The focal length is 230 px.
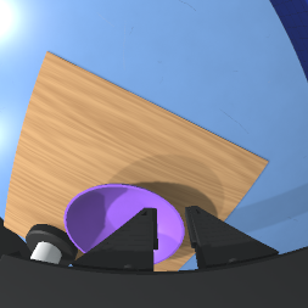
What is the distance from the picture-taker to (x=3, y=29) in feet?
0.684

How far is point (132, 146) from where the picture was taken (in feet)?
0.885

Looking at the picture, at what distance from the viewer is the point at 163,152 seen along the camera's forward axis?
27.3 cm

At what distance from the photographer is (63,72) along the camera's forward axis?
0.760 ft

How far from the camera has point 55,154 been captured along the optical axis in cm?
27.7

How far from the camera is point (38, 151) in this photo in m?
0.276

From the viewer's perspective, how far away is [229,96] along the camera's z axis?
9.63 inches

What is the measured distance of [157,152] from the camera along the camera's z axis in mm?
273

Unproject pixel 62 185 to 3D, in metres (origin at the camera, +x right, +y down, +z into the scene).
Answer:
(-0.124, 0.047, 0.298)

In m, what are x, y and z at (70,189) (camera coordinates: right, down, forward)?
(-0.114, 0.052, 0.300)

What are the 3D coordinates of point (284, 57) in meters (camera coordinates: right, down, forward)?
(0.157, -0.106, 0.223)

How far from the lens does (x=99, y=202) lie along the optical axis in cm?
30.2
